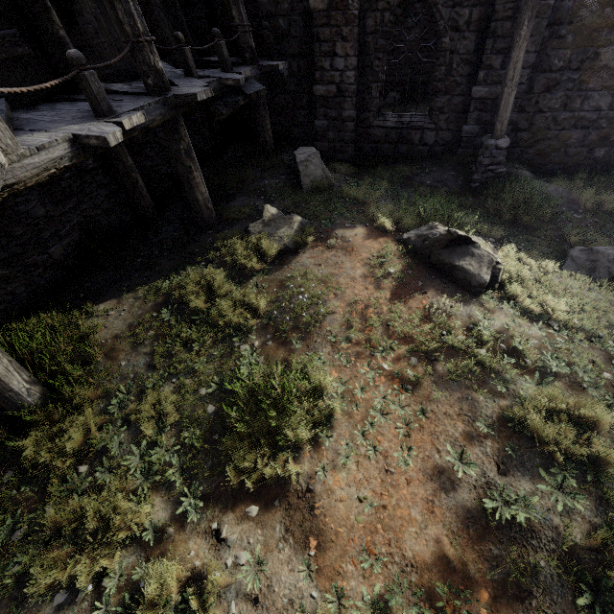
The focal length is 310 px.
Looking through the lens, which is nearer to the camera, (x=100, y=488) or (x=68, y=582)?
(x=68, y=582)

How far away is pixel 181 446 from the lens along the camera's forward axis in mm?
3812

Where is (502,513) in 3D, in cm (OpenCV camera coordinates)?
(183, 194, 288)

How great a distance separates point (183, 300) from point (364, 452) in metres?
3.97

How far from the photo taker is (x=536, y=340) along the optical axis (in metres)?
4.16

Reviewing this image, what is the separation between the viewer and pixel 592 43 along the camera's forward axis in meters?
7.85

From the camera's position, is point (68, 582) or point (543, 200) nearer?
point (68, 582)

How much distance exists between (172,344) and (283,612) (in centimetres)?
361

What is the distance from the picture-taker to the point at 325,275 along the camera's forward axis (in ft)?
17.7

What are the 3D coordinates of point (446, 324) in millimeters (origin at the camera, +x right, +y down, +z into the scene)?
(2037, 259, 4480)

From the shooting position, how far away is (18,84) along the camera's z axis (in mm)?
5273

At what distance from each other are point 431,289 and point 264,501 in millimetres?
3848

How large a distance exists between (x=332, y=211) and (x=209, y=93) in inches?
125

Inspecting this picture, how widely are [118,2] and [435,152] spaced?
30.2 ft

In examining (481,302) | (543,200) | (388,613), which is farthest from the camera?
(543,200)

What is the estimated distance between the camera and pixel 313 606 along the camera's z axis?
2.73 metres

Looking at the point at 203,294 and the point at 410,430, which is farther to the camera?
the point at 203,294

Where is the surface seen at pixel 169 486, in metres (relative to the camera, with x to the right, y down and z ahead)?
(-1.59, 2.07, 3.54)

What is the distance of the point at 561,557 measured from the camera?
2.69m

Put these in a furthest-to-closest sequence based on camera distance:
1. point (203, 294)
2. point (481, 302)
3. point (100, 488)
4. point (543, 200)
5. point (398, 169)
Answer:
1. point (398, 169)
2. point (543, 200)
3. point (203, 294)
4. point (481, 302)
5. point (100, 488)

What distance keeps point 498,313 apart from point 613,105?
8.94 meters

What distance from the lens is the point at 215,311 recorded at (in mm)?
5082

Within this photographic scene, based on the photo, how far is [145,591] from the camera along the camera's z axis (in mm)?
2754
